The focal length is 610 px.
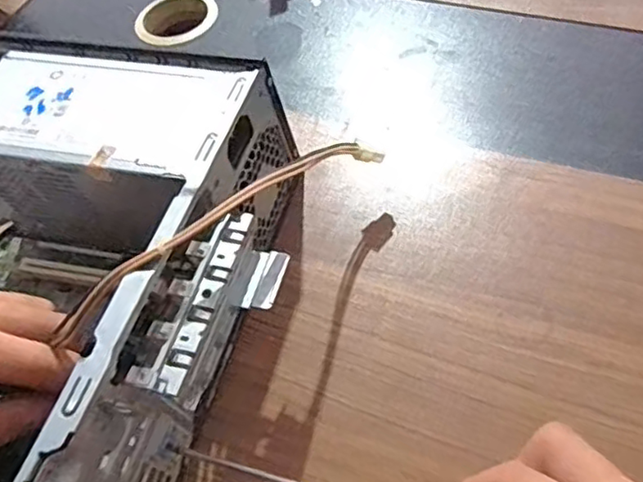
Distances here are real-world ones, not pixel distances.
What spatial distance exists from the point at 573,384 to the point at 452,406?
64mm

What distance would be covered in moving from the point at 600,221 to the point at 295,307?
0.19m

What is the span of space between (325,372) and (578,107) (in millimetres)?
253

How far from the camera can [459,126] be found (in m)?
0.42

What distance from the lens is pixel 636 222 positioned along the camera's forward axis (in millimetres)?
353

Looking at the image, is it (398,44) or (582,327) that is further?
(398,44)

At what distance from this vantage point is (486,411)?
12.43 inches

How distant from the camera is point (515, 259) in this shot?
35.5 cm

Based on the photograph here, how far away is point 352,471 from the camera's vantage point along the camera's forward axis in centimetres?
31.8

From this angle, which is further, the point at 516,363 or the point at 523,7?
the point at 523,7

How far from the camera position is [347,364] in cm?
34.6

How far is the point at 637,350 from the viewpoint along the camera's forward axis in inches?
12.35

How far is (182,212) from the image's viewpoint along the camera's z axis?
0.30 metres

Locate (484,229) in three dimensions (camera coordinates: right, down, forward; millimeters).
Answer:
(102, -7, 370)

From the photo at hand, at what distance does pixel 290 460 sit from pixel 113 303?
12.2 centimetres

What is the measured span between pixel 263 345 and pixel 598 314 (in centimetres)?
18.9

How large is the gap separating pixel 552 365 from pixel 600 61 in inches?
9.71

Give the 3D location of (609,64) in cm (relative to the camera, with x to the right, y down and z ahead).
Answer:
(21.8, -13.3, 42.4)

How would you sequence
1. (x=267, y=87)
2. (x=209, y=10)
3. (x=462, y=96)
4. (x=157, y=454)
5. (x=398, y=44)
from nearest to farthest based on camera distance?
1. (x=157, y=454)
2. (x=267, y=87)
3. (x=462, y=96)
4. (x=398, y=44)
5. (x=209, y=10)

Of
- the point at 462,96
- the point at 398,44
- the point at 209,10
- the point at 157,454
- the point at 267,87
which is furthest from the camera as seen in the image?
the point at 209,10

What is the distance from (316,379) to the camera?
0.35m

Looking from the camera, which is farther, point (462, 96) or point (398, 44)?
point (398, 44)

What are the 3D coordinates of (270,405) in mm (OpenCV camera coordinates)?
(-25, 86, 344)
